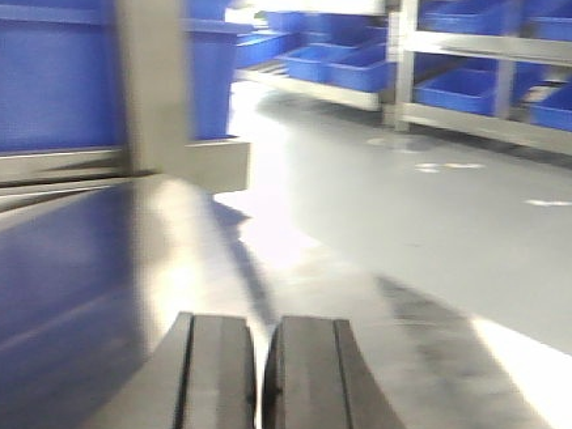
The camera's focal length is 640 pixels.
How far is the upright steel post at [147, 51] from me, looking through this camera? roughly 64.9 centimeters
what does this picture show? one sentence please it shows a robot gripper's view over a shiny metal surface, with blue bins on metal racks and a grey floor beyond.
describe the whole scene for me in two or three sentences a gripper with two dark grey fingers is at the bottom of the view, in front of a shiny metal surface that reflects the light. on the left and across the back there are blue plastic bins on metal shelving, with a smooth grey floor between them. the background is a bit blurry and brightly lit.
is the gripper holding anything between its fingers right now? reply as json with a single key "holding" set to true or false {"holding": false}
